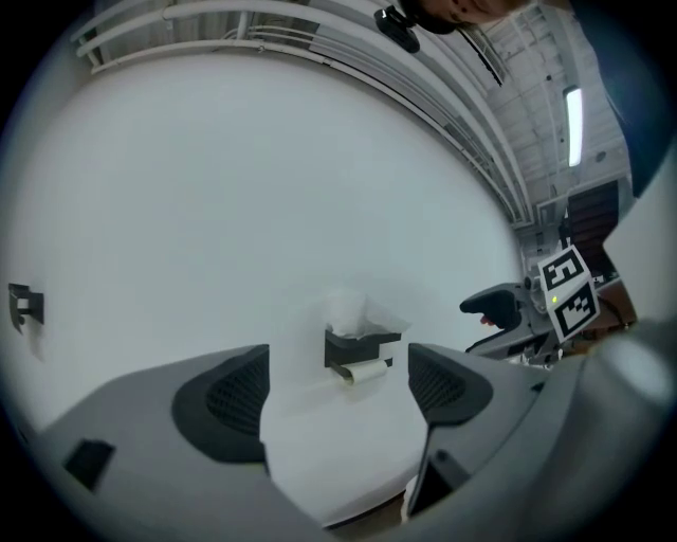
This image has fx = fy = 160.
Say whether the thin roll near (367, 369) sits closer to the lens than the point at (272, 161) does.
yes

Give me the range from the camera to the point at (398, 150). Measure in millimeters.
648 millimeters

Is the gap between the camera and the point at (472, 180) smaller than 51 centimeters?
no

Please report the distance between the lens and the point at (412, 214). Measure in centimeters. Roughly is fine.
58 centimeters

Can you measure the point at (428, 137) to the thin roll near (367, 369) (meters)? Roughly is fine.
1.49 meters

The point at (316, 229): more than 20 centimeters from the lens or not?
yes

